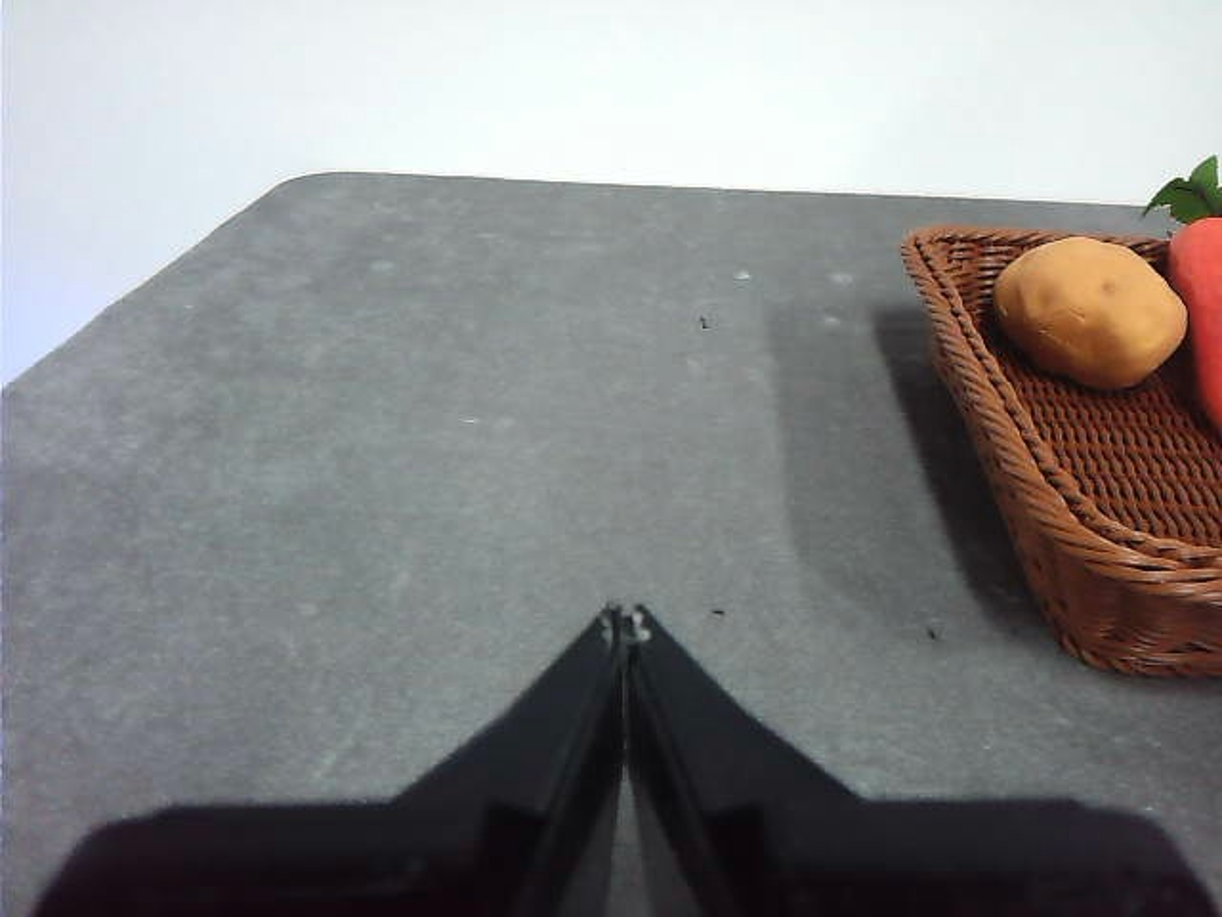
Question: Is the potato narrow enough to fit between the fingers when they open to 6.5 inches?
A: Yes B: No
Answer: A: Yes

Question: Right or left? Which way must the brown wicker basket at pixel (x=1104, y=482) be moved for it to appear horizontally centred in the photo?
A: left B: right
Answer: A: left

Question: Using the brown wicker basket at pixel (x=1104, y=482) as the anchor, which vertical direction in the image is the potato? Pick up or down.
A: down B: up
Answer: B: up

